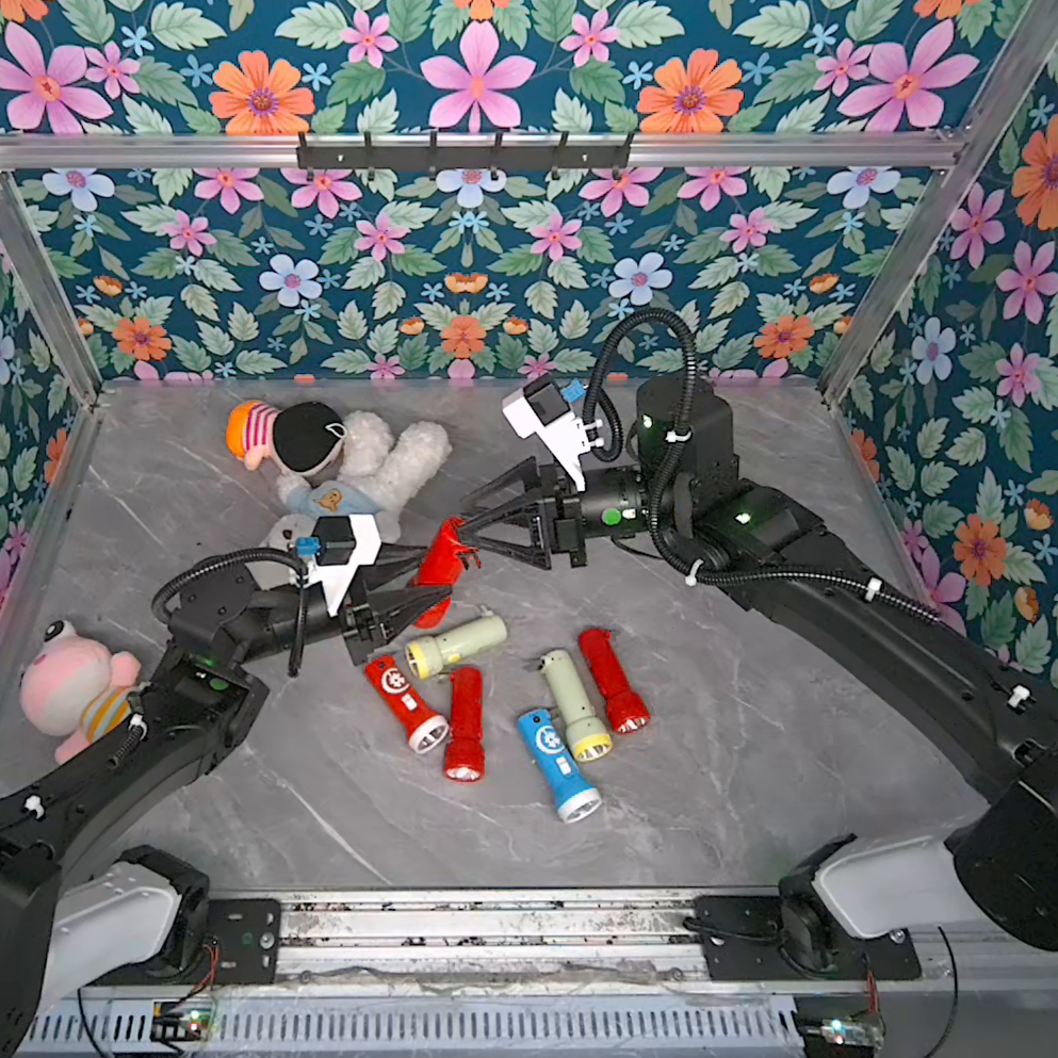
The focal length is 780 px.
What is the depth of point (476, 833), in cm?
82.0
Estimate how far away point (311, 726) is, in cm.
89.4
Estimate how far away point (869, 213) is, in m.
1.036
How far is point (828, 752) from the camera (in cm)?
87.3
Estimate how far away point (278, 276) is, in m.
1.109
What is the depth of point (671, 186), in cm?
100.7
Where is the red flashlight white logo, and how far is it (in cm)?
(426, 732), 84.4 cm
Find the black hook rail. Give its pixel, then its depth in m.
(364, 158), 0.935 m
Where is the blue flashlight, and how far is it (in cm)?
(578, 801), 79.5 cm
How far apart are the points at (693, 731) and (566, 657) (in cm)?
16.1
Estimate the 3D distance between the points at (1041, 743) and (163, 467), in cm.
102.1
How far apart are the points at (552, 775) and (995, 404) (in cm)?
68.6
